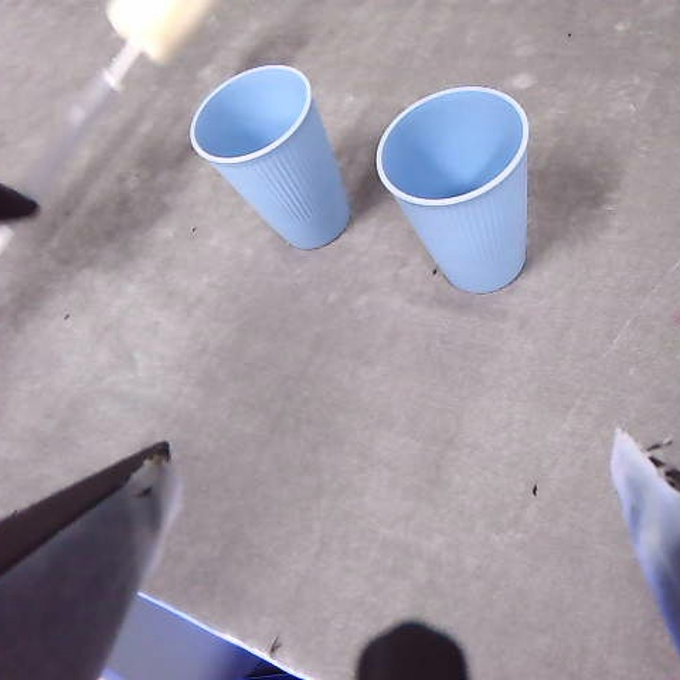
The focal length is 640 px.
the cup at x=257, y=128 width, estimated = 71 millimeters
the cup at x=257, y=128 end-to-end length = 121 millimeters
the cup at x=257, y=128 range from camera = 447 millimeters
